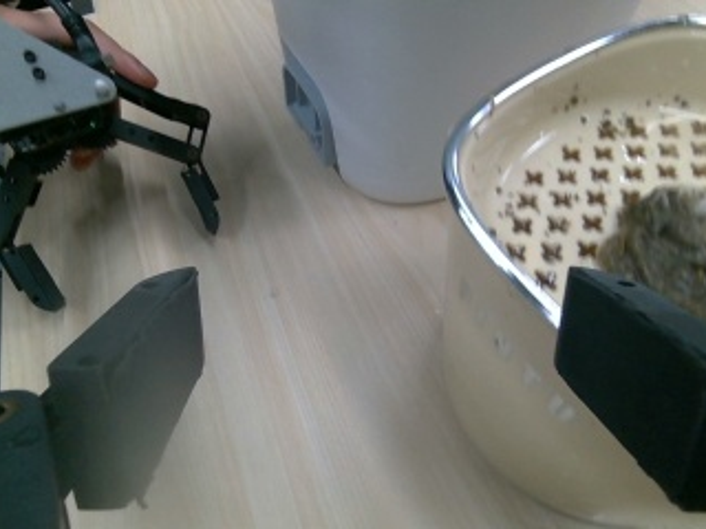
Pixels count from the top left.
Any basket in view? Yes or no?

Yes

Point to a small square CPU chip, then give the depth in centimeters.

Not in frame

